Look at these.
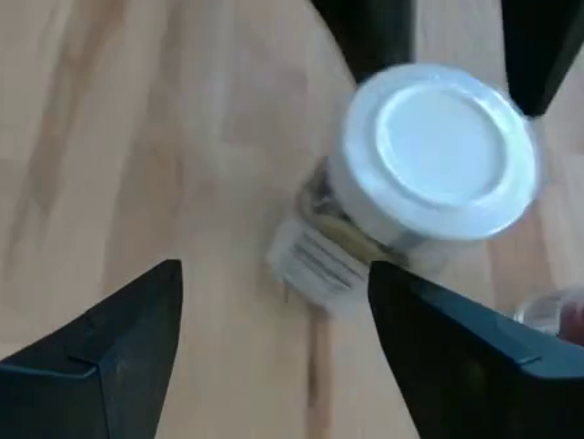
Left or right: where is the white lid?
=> right
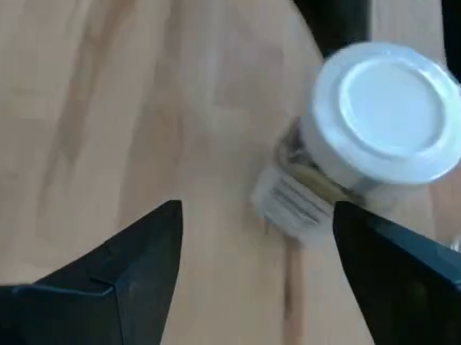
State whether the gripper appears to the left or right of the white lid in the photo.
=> left
